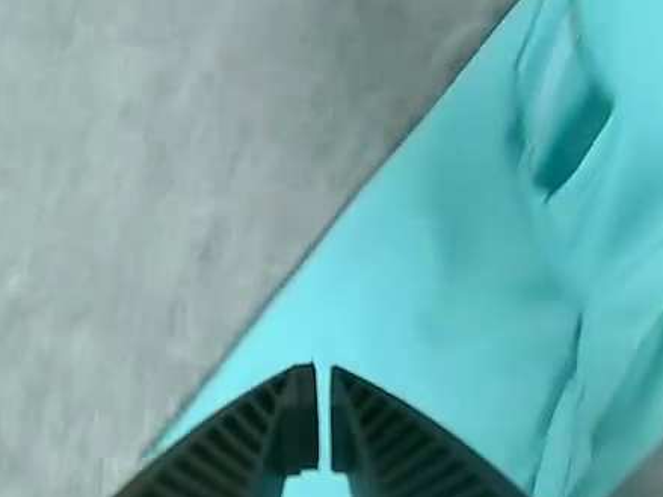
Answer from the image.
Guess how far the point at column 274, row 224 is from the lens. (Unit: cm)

I'd estimate 27 cm.

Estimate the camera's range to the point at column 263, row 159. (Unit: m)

Its depth is about 0.27 m.

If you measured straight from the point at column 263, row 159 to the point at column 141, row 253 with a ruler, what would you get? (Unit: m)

Roughly 0.06 m in a straight line.

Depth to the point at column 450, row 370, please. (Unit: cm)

About 25 cm from the camera.

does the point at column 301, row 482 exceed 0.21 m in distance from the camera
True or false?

true

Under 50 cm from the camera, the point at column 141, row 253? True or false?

true

